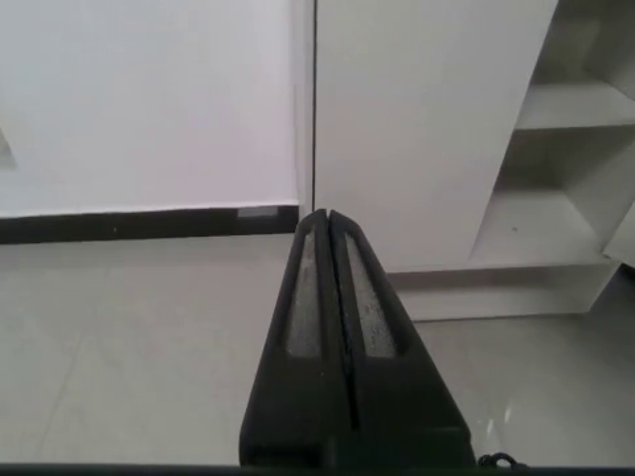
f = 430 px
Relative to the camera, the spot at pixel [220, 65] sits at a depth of 608 mm.
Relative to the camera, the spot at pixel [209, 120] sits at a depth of 654 mm.
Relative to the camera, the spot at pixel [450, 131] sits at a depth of 459 mm.
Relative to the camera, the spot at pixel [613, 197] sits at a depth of 592 mm.
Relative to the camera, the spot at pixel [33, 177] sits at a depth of 677 mm.
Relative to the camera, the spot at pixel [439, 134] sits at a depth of 459 mm.
